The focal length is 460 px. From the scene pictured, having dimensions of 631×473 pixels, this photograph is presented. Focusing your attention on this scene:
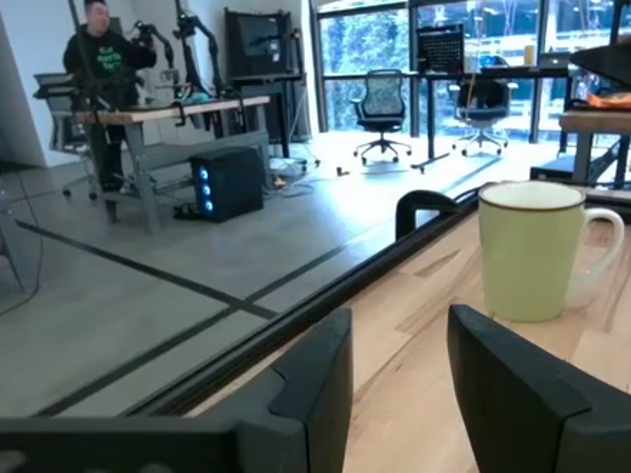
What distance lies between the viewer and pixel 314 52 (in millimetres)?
5524

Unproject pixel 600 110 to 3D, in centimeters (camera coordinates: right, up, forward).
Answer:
(114.9, 50.9, 177.6)

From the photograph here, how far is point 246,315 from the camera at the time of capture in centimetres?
216.0

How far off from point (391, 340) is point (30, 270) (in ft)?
9.920

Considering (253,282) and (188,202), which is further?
(188,202)

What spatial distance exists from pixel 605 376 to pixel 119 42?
11.780 feet

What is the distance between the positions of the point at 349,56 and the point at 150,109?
9.906 feet

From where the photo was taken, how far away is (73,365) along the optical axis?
1.911m

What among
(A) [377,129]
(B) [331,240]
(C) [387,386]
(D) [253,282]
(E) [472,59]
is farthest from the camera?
(A) [377,129]

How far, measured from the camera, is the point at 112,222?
371.1 cm

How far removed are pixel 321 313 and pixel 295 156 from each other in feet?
15.953

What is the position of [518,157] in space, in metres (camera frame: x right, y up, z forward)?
(2.013, 0.779, 4.436)

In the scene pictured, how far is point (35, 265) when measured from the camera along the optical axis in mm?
2986

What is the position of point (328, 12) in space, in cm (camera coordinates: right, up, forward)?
(16.1, 260.6, 542.0)

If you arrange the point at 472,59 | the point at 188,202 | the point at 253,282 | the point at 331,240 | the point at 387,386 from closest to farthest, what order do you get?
the point at 387,386 < the point at 253,282 < the point at 331,240 < the point at 188,202 < the point at 472,59

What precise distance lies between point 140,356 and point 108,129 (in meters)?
2.125

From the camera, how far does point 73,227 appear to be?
3.667 m

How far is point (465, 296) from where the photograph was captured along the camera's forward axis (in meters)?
0.487

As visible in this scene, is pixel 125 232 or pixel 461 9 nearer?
pixel 125 232

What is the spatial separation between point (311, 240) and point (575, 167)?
1.635 metres

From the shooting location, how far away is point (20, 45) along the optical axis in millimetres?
5043

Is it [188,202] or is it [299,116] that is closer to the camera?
[188,202]

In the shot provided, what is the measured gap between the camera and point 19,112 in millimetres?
5269
